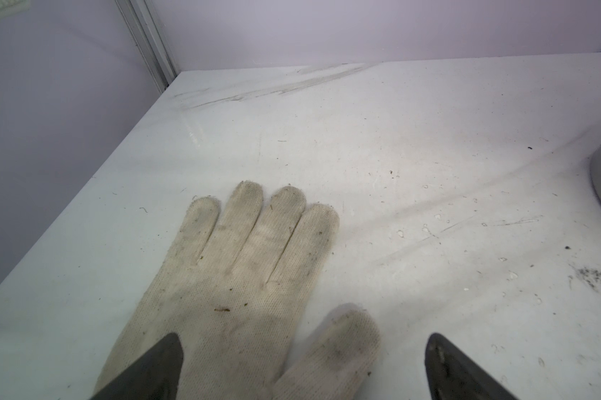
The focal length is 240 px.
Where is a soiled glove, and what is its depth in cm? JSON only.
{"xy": [227, 293], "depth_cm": 15.4}
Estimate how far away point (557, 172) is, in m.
0.199
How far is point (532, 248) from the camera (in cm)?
16.2
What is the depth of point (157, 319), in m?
0.146
